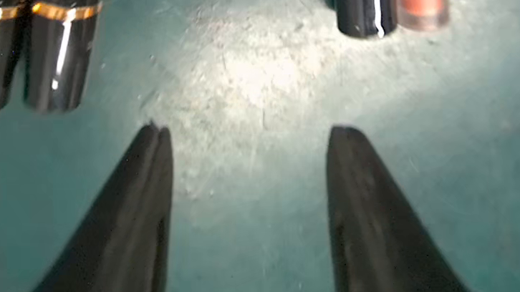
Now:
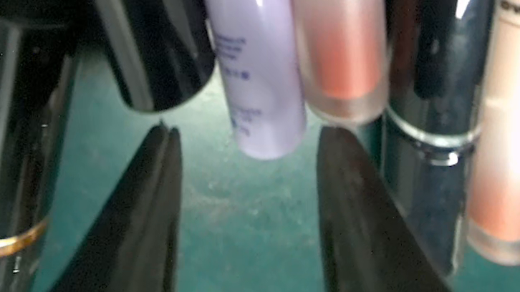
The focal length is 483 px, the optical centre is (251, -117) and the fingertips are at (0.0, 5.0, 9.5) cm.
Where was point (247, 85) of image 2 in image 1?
out of view
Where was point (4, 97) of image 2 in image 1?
out of view
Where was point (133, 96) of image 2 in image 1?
out of view
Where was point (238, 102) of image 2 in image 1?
out of view
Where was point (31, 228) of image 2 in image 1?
[90, 6]
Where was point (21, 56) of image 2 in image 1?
out of view
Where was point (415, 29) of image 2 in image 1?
out of view
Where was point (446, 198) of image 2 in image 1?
out of view
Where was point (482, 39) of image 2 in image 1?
out of view
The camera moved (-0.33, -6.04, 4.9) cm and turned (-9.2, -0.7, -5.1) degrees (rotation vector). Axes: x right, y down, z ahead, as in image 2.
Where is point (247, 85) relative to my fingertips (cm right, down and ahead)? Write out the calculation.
Match in image 1: out of view, so can't triangulate
Depth by eye: about 9.5 cm
Right of the camera: about -0.1 cm
Down from the camera: about 3.7 cm
Offset = (right, down, depth) - fingertips = (-0.1, 3.7, 9.5) - (0.0, 5.0, 9.5) = (-0.1, -1.3, 0.0) cm
Between the fingers? maybe
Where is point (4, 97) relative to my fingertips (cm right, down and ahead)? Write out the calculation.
Match in image 1: out of view, so can't triangulate
Depth by eye: about 8.7 cm
Right of the camera: about -4.4 cm
Down from the camera: about 3.6 cm
Offset = (right, down, depth) - fingertips = (-4.4, 3.6, 8.7) - (0.0, 5.0, 9.5) = (-4.4, -1.4, -0.8) cm
Between the fingers? maybe
